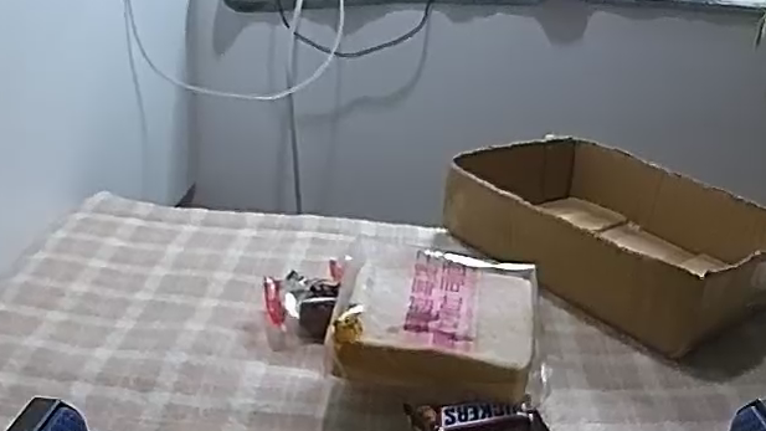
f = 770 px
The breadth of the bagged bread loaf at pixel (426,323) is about 10.6 centimeters.
